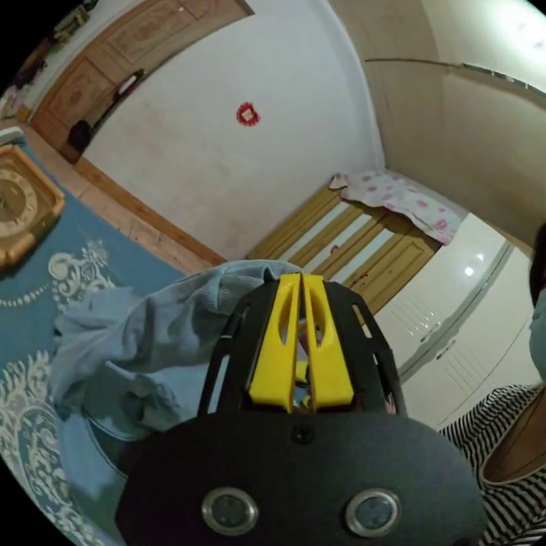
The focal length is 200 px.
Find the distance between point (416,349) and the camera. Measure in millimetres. 1161 millimetres from the camera.
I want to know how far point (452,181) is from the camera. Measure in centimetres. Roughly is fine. 171 centimetres from the camera.
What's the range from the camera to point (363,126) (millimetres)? Approximately 2069 millimetres.
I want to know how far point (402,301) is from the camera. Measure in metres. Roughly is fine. About 1.39 metres.
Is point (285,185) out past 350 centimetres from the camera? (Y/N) N
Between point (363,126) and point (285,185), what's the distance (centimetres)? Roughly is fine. roughly 136 centimetres
